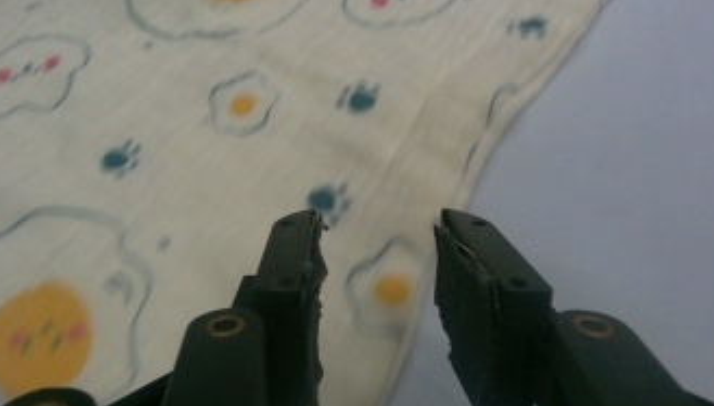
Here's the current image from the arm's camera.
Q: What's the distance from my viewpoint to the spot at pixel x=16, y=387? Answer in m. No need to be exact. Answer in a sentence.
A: Its depth is about 0.13 m.
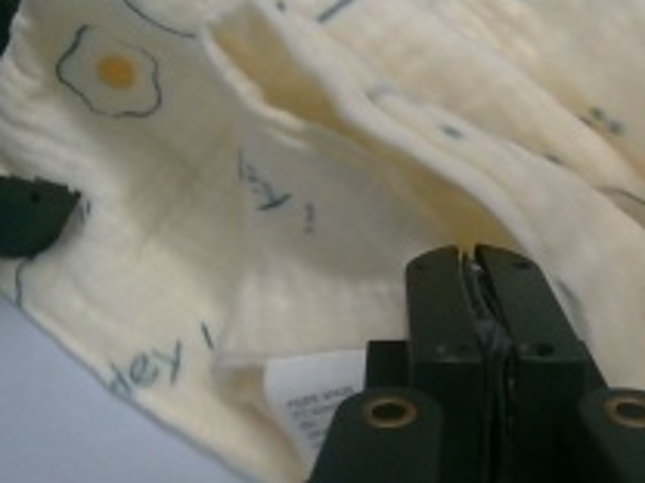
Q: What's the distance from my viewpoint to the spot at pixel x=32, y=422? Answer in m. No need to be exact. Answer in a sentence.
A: Its depth is about 0.16 m.
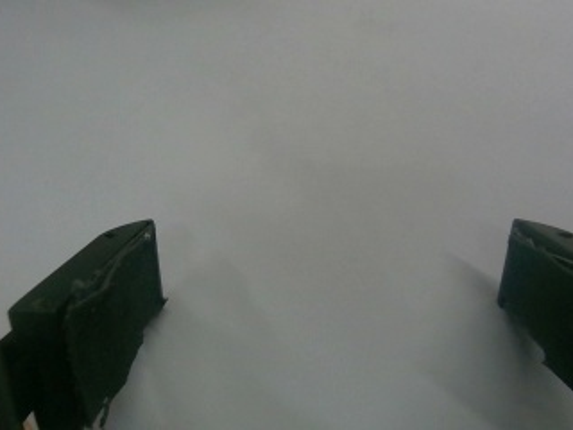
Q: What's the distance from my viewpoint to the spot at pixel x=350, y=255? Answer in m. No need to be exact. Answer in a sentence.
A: Its depth is about 0.11 m.
